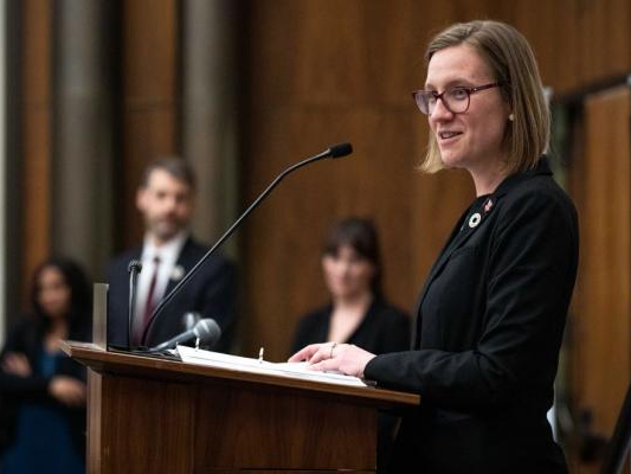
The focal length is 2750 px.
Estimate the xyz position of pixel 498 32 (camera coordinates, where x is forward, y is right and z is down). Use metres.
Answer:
(5.24, 0.35, -0.39)

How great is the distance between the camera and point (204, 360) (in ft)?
15.7

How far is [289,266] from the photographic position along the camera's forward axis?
14.3 metres

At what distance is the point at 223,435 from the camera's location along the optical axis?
4744 mm

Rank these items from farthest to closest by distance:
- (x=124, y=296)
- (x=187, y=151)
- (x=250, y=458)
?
(x=187, y=151), (x=124, y=296), (x=250, y=458)

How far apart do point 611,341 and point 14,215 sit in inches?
143

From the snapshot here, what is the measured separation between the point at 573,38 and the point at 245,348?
229cm

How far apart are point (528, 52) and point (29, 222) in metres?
9.15

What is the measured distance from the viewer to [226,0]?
46.0 feet

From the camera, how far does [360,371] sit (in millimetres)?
4971

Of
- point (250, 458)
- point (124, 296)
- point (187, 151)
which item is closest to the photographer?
point (250, 458)

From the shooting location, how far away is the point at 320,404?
480 cm

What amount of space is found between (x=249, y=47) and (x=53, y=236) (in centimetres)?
158

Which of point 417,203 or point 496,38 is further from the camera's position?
point 417,203

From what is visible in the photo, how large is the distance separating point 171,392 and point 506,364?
58 centimetres

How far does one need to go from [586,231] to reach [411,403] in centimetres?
812

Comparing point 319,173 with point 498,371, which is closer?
point 498,371

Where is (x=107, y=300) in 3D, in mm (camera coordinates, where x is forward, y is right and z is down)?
(4966, -376, 114)

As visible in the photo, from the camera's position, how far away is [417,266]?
14302 mm

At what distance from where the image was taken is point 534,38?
14.0 metres

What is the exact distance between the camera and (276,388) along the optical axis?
184 inches

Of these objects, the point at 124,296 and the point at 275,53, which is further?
the point at 275,53

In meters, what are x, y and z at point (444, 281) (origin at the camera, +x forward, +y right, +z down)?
(5.14, 0.24, 0.08)
